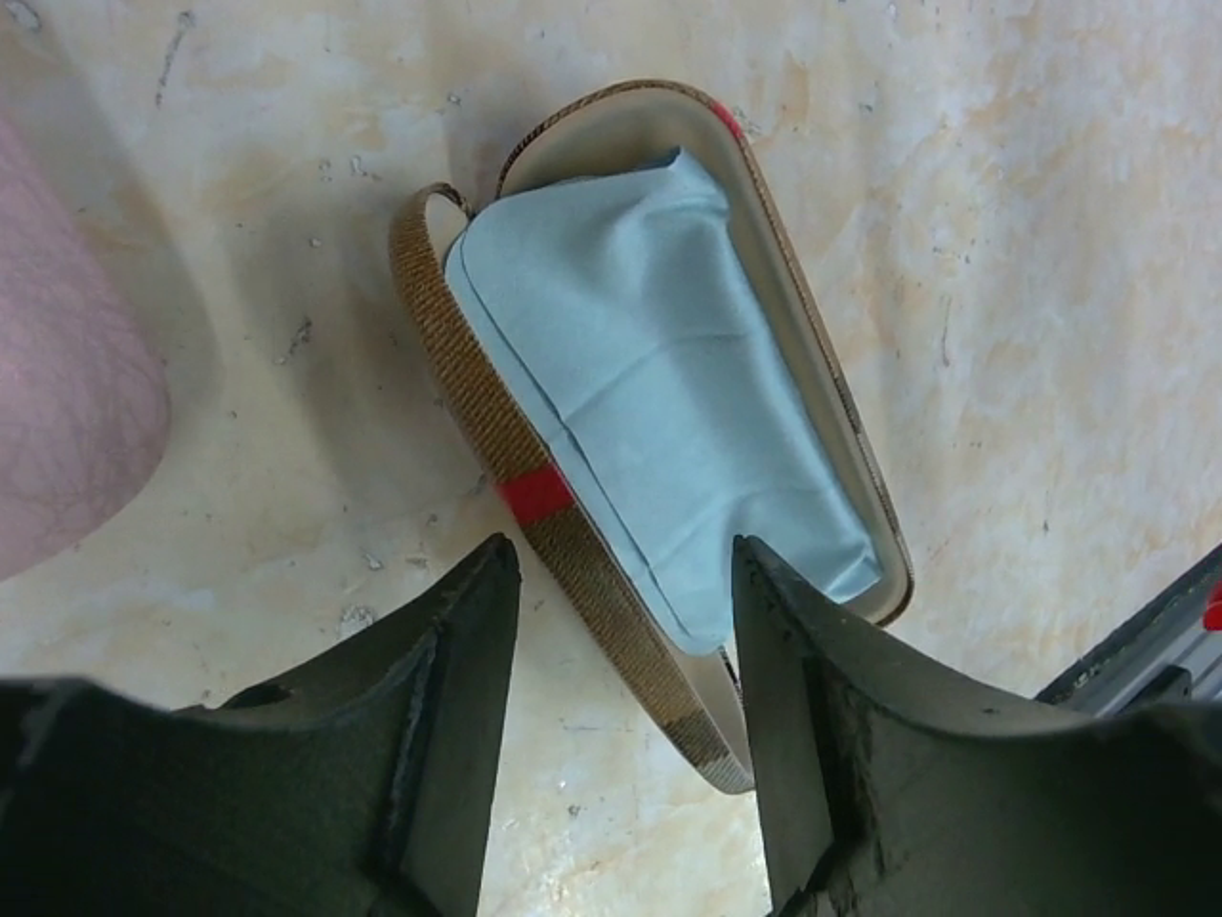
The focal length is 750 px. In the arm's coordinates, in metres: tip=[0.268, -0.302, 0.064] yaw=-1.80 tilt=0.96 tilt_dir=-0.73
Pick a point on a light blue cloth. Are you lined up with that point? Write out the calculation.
Light blue cloth: pixel (604, 295)
Where the gripper would land if lowered straight down: (625, 555)
Offset right in the picture ~ 0.011 m, ignoring height (the point only appears left of the landing spot because of the viewpoint)
Offset up in the picture ~ 0.055 m
Picture right, in the arm's axes = (cos(yaw), sin(yaw)) = (cos(-1.80), sin(-1.80)) = (-0.227, -0.974)
Picture up, in the arm's axes = (-sin(yaw), cos(yaw)) = (0.974, -0.227)
Move = offset right * picture right + offset up * picture up = 0.011 * (-0.227, -0.974) + 0.055 * (0.974, -0.227) = (0.051, -0.023) m
Target = tip + move = (0.268, -0.302) + (0.051, -0.023) = (0.319, -0.325) m
Length of the move = sqrt(0.051**2 + (-0.023)**2) = 0.056 m
Lined up (within 0.02 m)? 0.056 >= 0.02, so no
